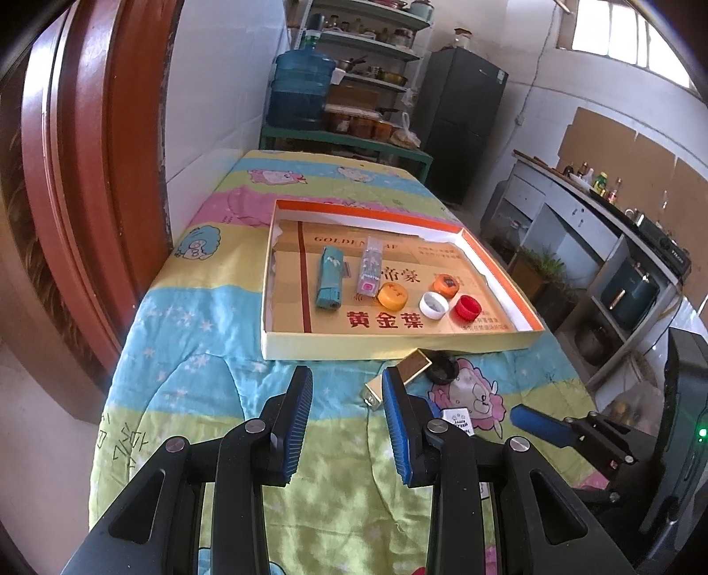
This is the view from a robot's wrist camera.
What is the distance between the point at 407,241 and the point at 348,533, measured point to point?
(A) 7.9 inches
(B) 14.2 inches
=> (B)
How far into the scene is the point at 348,533, counting from the camera?
(A) 4.6 inches
(B) 2.8 inches
(C) 1.7 inches
(D) 1.1 inches
=> (A)
how far apart the point at 317,188 and the point at 463,90
(A) 21.7 inches
(B) 81.0 inches
(C) 41.9 inches
(D) 156.5 inches
=> (B)
Please give distance of the point at 552,424 from the point at 391,113.
(A) 95.8 inches
(B) 54.0 inches
=> (A)
